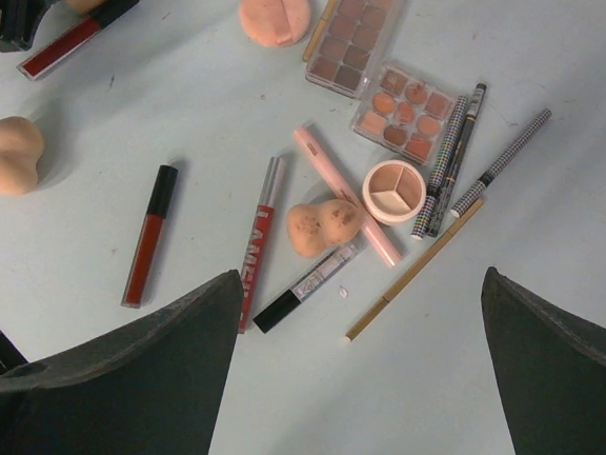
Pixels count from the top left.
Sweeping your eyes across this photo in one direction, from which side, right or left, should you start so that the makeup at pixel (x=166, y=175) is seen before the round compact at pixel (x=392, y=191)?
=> left
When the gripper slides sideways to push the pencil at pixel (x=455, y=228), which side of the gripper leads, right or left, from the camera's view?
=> right
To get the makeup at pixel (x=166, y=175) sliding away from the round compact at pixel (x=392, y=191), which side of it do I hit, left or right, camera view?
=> right
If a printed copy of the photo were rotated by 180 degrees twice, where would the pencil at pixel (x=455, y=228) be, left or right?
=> right
